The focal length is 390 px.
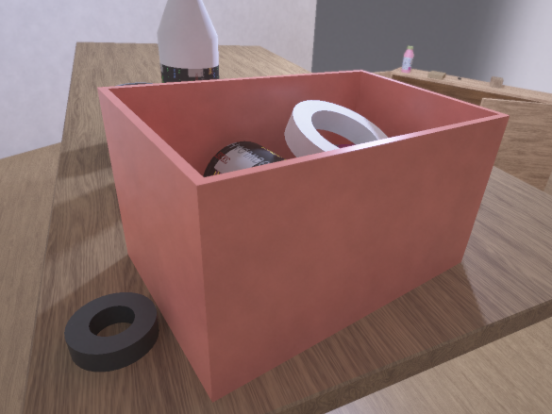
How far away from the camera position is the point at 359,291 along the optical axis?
328 mm

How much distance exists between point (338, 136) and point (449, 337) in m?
0.278

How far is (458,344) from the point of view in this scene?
13.25 inches

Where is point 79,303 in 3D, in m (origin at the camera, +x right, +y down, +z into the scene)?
(-0.168, 0.084, 0.366)

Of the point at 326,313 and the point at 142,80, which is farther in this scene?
the point at 142,80

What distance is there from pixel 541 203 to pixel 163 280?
21.46 inches

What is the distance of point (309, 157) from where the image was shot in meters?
0.235

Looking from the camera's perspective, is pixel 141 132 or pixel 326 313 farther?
pixel 326 313

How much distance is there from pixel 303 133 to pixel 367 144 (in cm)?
11.0

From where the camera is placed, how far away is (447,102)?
1.263ft

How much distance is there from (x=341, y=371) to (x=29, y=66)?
279.1 cm

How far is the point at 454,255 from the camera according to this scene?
0.406 metres

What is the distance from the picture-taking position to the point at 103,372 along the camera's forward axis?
30.5 cm

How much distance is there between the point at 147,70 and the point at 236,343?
1.070 metres

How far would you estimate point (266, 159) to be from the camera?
1.176 ft

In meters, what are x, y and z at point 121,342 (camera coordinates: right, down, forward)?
(-0.111, 0.099, 0.305)

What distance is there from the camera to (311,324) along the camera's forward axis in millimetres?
310

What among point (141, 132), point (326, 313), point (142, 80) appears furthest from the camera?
point (142, 80)

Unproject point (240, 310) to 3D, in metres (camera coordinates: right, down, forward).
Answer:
(-0.022, 0.066, 0.256)

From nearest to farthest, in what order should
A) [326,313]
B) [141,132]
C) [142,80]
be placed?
[141,132] → [326,313] → [142,80]

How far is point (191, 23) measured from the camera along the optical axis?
1.641ft

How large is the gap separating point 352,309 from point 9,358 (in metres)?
1.336
